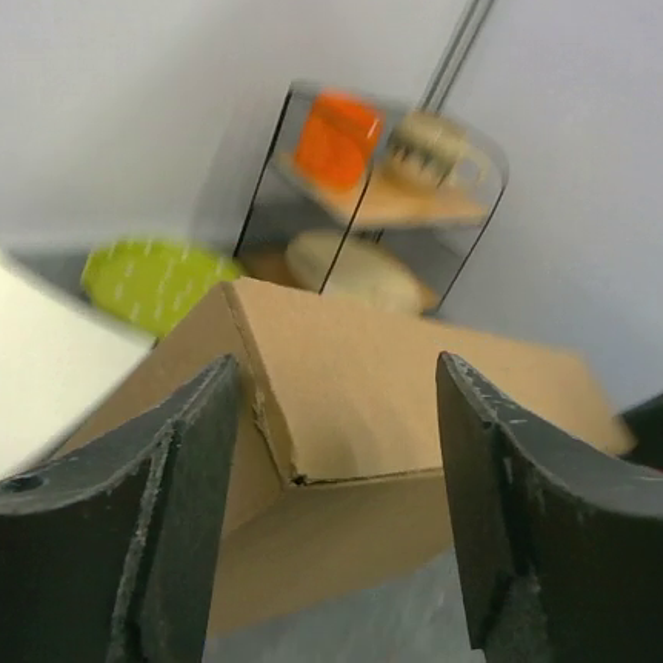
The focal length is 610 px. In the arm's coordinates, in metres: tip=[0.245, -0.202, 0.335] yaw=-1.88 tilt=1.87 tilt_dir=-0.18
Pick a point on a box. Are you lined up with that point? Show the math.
Box: pixel (334, 494)
Where the gripper would land if lowered straight down: (322, 401)
Error right in the image ≈ 0.009 m
Error up in the image ≈ -0.016 m
Image right, in the arm's axes = (cos(yaw), sin(yaw)) = (cos(-1.88), sin(-1.88)) = (-0.304, -0.953)
Image up, in the arm's axes = (-sin(yaw), cos(yaw)) = (0.953, -0.304)
Move = error right × image right + error up × image up = 0.009 × (-0.304, -0.953) + (-0.016) × (0.953, -0.304) = (-0.018, -0.004) m
New position = tip + move = (0.245, -0.202) + (-0.018, -0.004) = (0.227, -0.206) m
Length of the move = √((-0.018)² + (-0.004)²) = 0.018 m
Lined up (within 0.02 m)? 0.018 < 0.02, so yes
